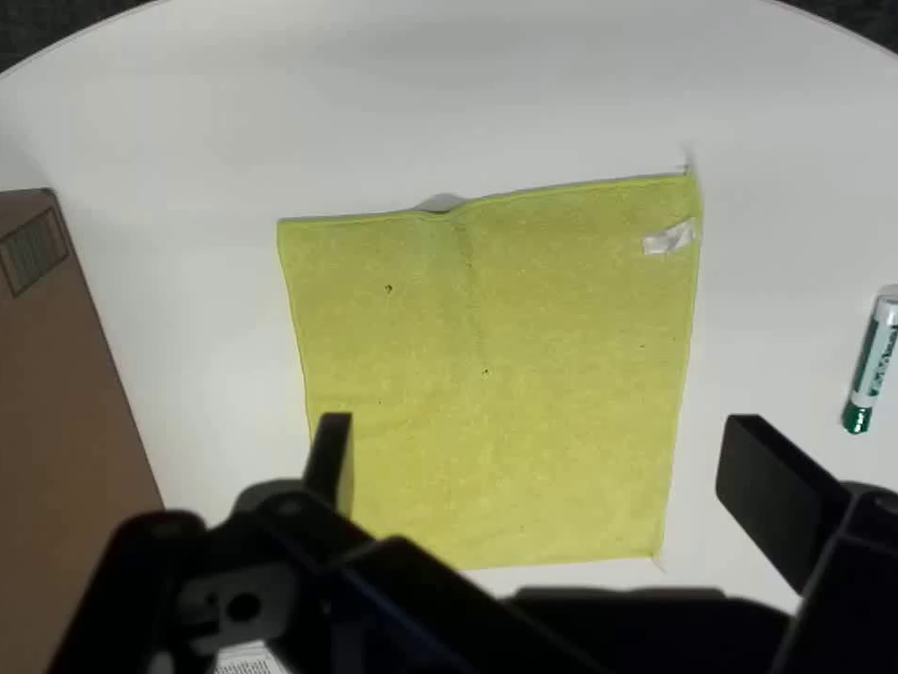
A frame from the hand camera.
Can you estimate how wide the yellow cloth at (500, 374) actually is? Don't use digits.
Thirty-one centimetres
How far away does the green marker at (876, 364) sit from the point where this was shot? Don't use digits.
Fifty-four centimetres
